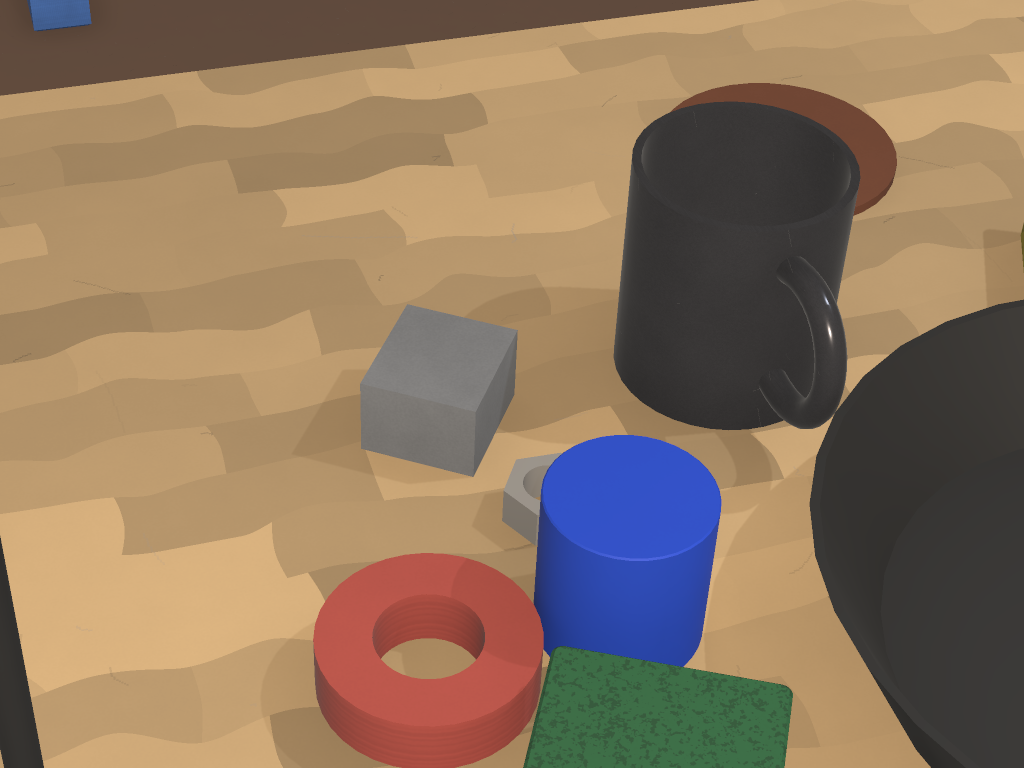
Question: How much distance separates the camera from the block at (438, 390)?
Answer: About 618mm from the camera.

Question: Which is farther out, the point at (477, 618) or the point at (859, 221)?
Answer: The point at (859, 221) lies farther out.

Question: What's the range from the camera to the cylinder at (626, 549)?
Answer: Roughly 534mm from the viewpoint.

